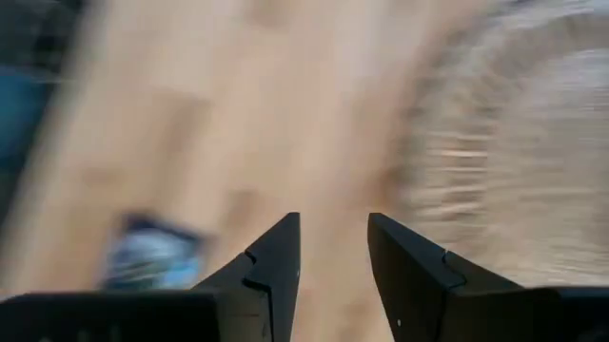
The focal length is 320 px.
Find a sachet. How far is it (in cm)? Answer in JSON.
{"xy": [152, 256], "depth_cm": 22.7}
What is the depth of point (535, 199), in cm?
27.3
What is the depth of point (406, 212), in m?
0.253
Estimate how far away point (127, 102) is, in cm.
22.7
